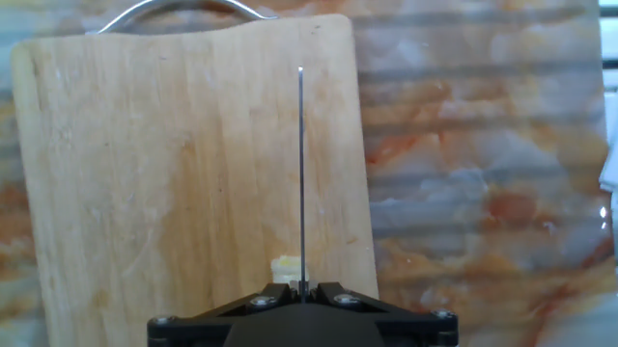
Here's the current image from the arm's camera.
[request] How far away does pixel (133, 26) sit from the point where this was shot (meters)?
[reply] 0.313 meters
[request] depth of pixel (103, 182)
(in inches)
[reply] 11.9 inches
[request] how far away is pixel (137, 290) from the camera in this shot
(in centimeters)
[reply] 30.8 centimeters
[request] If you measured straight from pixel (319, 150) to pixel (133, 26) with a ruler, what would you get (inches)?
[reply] 6.3 inches
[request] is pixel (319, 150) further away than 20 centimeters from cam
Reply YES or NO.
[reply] YES
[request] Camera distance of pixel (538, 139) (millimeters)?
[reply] 333 millimeters
